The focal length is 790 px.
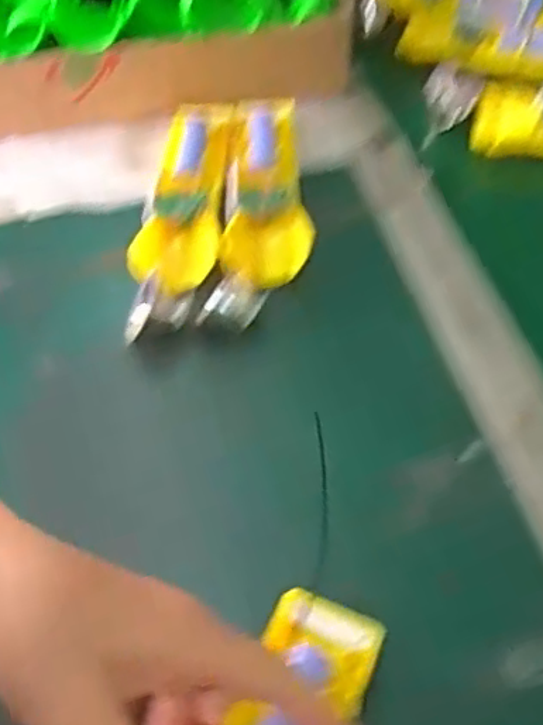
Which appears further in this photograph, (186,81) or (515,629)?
(186,81)

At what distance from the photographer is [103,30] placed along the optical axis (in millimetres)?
544

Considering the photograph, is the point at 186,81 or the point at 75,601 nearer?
the point at 75,601

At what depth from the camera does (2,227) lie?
518 mm

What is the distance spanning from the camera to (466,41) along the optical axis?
24.59 inches

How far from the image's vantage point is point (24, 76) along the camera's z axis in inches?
20.53

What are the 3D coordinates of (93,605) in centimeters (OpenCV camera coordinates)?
(-5.9, 7.9, 26.6)

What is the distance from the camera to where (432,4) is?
2.183 feet

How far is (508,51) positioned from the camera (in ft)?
2.031

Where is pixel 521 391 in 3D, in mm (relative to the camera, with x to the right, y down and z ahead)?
(133, 14, 447)

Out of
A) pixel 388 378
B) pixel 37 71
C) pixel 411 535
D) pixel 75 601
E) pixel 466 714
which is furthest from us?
pixel 37 71

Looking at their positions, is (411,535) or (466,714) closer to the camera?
(466,714)

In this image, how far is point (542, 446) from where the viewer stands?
425 mm

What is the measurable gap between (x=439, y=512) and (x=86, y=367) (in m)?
0.207

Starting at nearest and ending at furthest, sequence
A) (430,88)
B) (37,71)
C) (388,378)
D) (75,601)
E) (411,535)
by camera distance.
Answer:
1. (75,601)
2. (411,535)
3. (388,378)
4. (37,71)
5. (430,88)

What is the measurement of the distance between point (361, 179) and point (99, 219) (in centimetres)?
18.0

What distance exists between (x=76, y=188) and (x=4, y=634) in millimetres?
349

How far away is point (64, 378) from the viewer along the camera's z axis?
0.455 metres

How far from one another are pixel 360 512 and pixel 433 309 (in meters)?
0.133

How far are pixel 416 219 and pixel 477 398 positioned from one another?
14.2 cm

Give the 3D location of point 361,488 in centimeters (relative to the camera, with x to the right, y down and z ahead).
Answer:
(4.4, 6.2, 41.5)

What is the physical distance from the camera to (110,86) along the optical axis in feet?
1.809
